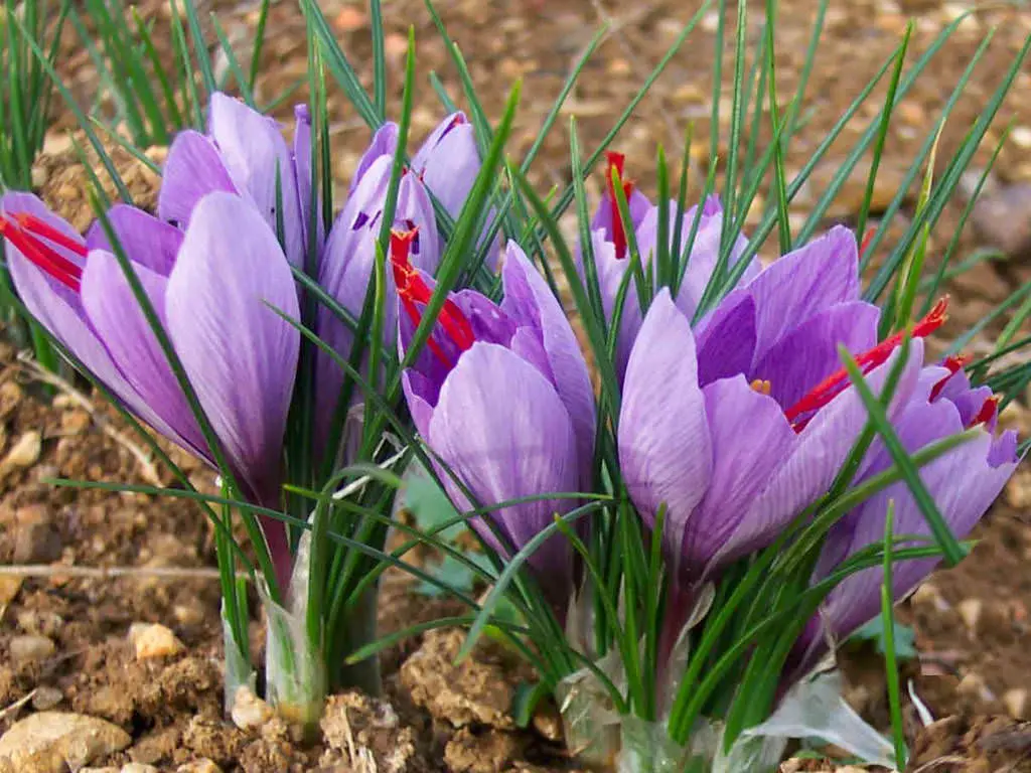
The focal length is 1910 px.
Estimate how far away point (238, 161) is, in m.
0.283
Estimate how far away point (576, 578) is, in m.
0.296
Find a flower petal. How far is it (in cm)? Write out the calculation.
Pixel: (238, 332)
Edge pixels: (218, 193), (265, 502)
Span in the image = sqrt((265 - 218)**2 + (502 - 193)**2) = 313 px
Physical span ~ 4.2 cm
Distance = focal length * physical span / span in the image = 1910 * 4.2 / 313 = 25.6 cm
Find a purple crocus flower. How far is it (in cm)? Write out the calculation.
Pixel: (503, 404)
Edge pixels: (411, 238), (562, 611)
Span in the image = sqrt((562 - 411)**2 + (611 - 238)**2) = 402 px
Physical span ~ 5.5 cm
Distance = focal length * physical span / span in the image = 1910 * 5.5 / 402 = 26.1 cm
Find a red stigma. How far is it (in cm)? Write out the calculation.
Pixel: (864, 363)
Edge pixels: (787, 420), (946, 306)
Span in the image = sqrt((946 - 787)**2 + (420 - 306)**2) = 196 px
Physical span ~ 2.5 cm
Distance = focal length * physical span / span in the image = 1910 * 2.5 / 196 = 24.4 cm
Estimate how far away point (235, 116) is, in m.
0.284
